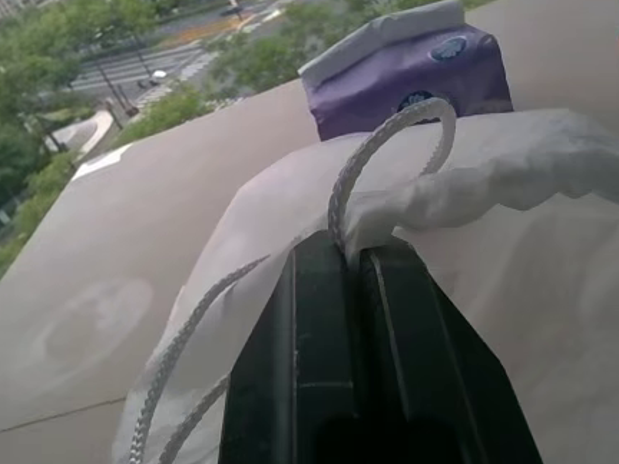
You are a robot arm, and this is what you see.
Compare the depth of the spot at [433, 90] and the spot at [449, 215]; which is closer to the camera?
1. the spot at [433, 90]
2. the spot at [449, 215]
2.
closest to cam between the spot at [79, 341] and the spot at [463, 172]?
1. the spot at [463, 172]
2. the spot at [79, 341]
1.
Distance of the spot at [79, 341] relative to the spot at [449, 215]?
1. 37.2 centimeters
2. 20.2 centimeters
1.
Compute the depth of the spot at [348, 301] in camera coordinates.
1. 7.5 centimeters
2. 35.5 centimeters
3. 16.4 centimeters
4. 77.2 centimeters
1.
whether the spot at [287, 272] is farther from the viewer than the spot at [378, 56]
1. Yes
2. No
2.
